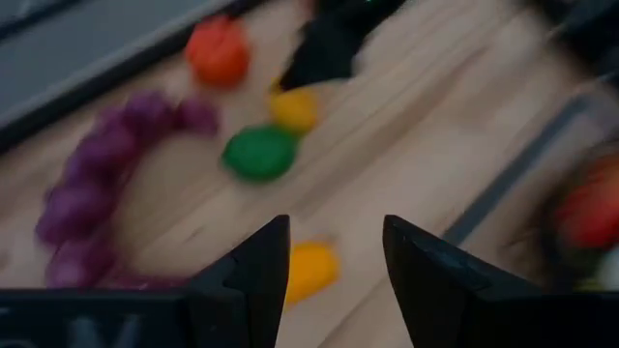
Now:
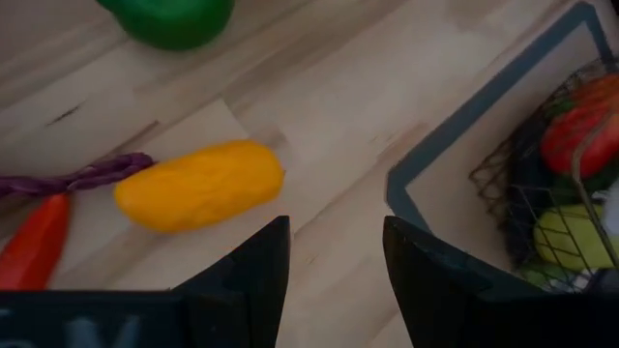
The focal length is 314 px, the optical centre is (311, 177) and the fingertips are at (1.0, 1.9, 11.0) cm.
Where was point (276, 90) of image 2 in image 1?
[330, 200]
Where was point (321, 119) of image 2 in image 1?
[366, 217]
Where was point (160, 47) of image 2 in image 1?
[253, 181]
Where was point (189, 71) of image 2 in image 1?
[269, 195]
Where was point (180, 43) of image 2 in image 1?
[265, 181]
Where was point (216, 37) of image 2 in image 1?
[286, 171]
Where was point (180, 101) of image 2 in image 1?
[262, 216]
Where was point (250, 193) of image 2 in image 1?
[316, 280]
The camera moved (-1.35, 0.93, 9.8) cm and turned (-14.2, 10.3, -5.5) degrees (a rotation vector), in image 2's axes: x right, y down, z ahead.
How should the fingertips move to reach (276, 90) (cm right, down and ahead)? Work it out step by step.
In image 1: (330, 200)
Lens distortion: small
Without the rotation = (330, 200) rotated by (14.2, -10.3, 5.5) degrees = (274, 120)
Parallax in y = 120 − 90 = 30 px
Pixels from centre = 120 − 177 = -57 px
Depth = (focal length × move down − pixels from centre × move ahead) ÷ parallax = (314 × 0.93 − (-57) × 9.8) ÷ 30 = (292.02 − (-558.6)) ÷ 30 = 850.62 ÷ 30 = 28.4 cm
Right of the camera = (x − centre x) × depth ÷ focal length = (276 − 311) × 28.4 ÷ 314 = -3.2 cm
Down from the camera = (y − centre y) × depth ÷ focal length = (90 − 177) × 28.4 ÷ 314 = -7.9 cm
Offset = (right, down, depth) − fingertips = (-3.2, -7.9, 28.4) − (1.0, 1.9, 11.0) = (-4.2, -9.8, 17.4) cm
Is that point where the fingertips would close? no
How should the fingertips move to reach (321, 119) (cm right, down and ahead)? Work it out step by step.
In image 1: (366, 217)
Lens distortion: small
Without the rotation = (366, 217) rotated by (14.2, -10.3, 5.5) degrees = (308, 141)
Parallax in y = 141 − 119 = 22 px
Pixels from centre = 141 − 177 = -36 px
Depth = (focal length × move down − pixels from centre × move ahead) ÷ parallax = (314 × 0.93 − (-36) × 9.8) ÷ 22 = (292.02 − (-352.8)) ÷ 22 = 644.82 ÷ 22 = 29.3 cm
Right of the camera = (x − centre x) × depth ÷ focal length = (321 − 311) × 29.3 ÷ 314 = 0.9 cm
Down from the camera = (y − centre y) × depth ÷ focal length = (119 − 177) × 29.3 ÷ 314 = -5.4 cm
Offset = (right, down, depth) − fingertips = (0.9, -5.4, 29.3) − (1.0, 1.9, 11.0) = (-0.1, -7.3, 18.3) cm
Is that point where the fingertips would close? no
